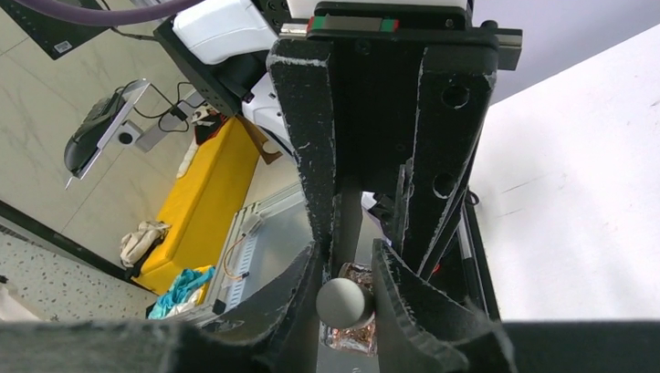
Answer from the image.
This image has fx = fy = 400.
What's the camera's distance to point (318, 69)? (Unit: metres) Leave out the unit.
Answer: 0.12
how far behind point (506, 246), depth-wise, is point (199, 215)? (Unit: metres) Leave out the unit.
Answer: 1.98
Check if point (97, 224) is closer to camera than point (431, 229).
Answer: no
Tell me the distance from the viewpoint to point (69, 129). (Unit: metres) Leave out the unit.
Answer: 2.37
